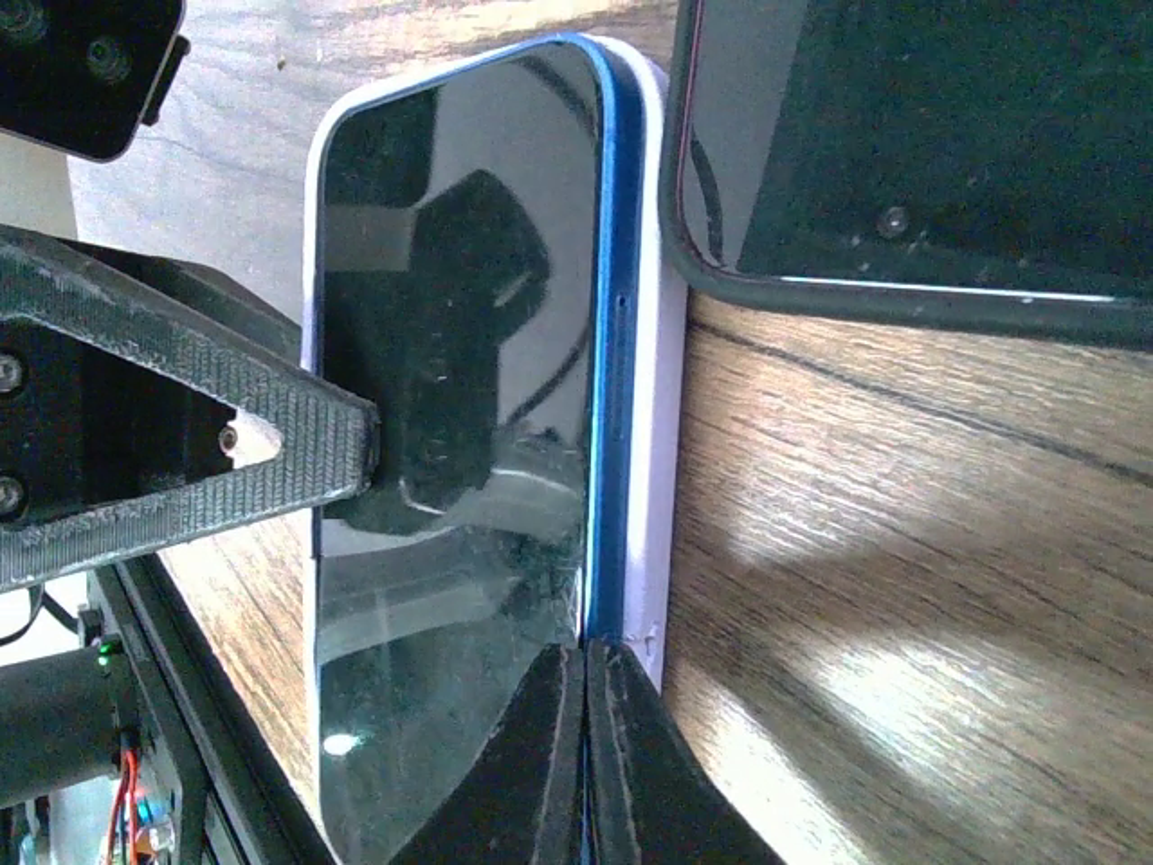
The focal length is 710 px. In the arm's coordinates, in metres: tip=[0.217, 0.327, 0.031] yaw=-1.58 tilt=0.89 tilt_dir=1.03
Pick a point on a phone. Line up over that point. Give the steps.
Phone: pixel (494, 296)
Where the gripper would land: (669, 655)
Error right in the image ≈ -0.019 m
Error up in the image ≈ 0.055 m
Image right, in the arm's axes = (cos(yaw), sin(yaw)) = (cos(-1.58), sin(-1.58)) = (-0.009, -1.000)
Image up, in the arm's axes = (-sin(yaw), cos(yaw)) = (1.000, -0.009)
Move = error right × image right + error up × image up = -0.019 × (-0.009, -1.000) + 0.055 × (1.000, -0.009) = (0.055, 0.019) m
Goal = tip + move = (0.217, 0.327) + (0.055, 0.019) = (0.272, 0.346) m
Distance to move = √(0.055² + 0.019²) = 0.058 m
Lined up before the move (within 0.02 m)? 0.058 ≥ 0.02, so no
